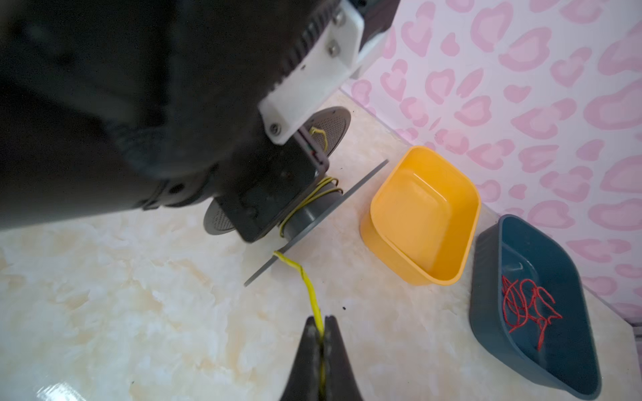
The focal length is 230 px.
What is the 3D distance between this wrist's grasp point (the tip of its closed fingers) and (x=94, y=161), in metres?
0.089

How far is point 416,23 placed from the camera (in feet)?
1.446

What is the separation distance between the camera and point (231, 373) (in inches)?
9.93

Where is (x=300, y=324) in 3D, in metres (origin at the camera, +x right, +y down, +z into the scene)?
(-0.025, 0.152, 0.295)

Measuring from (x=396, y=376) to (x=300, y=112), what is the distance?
1.110ft

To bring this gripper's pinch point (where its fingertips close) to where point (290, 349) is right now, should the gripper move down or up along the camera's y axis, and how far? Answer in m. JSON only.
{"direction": "down", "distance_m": 0.121}

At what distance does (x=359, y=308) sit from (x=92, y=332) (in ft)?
1.025

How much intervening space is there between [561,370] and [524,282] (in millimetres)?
137

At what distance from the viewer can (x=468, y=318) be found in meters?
0.370

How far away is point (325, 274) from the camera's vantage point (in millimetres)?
337

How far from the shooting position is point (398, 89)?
20.75 inches

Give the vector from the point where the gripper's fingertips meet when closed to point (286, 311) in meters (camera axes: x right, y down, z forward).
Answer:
(-0.042, 0.086, 0.204)

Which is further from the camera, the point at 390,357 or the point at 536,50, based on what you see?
the point at 536,50

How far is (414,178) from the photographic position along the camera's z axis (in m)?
0.485

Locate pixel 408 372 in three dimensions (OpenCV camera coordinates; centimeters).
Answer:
(12.2, 21.8, 30.5)

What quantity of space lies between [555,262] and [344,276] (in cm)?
41.9

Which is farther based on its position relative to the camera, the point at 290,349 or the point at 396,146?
the point at 396,146

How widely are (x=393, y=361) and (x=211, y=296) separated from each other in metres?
0.255

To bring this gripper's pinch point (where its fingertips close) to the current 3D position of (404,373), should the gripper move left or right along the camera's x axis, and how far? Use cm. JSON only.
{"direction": "right", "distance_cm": 11.6}

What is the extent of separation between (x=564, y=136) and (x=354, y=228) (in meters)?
0.410

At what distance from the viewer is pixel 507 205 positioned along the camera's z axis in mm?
523

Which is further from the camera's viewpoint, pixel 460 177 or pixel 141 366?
pixel 460 177

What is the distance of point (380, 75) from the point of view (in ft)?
1.746

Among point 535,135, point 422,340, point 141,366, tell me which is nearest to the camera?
point 141,366

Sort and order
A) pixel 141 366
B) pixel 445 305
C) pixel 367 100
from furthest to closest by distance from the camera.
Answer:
pixel 367 100, pixel 445 305, pixel 141 366

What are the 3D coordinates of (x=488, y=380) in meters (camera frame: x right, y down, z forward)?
(0.250, 0.248, 0.331)

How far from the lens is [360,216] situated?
406mm
